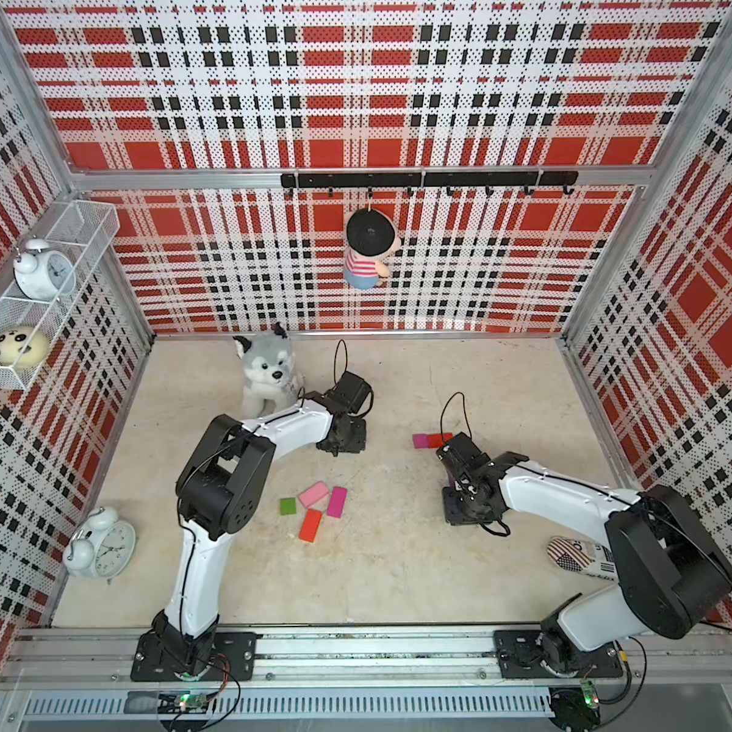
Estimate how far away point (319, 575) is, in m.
0.840
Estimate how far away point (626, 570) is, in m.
0.466
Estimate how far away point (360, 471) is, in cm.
97.7
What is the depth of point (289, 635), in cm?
78.5
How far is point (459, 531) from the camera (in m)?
0.892
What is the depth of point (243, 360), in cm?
94.4
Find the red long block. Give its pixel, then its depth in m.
(312, 520), 0.901 m
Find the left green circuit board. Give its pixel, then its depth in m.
(190, 701), 0.704 m
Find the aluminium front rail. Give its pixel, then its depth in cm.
(454, 680), 73.3 cm
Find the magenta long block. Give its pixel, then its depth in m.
(337, 501), 0.934 m
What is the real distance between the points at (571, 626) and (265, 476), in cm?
48.2
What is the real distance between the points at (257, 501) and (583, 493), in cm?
40.7
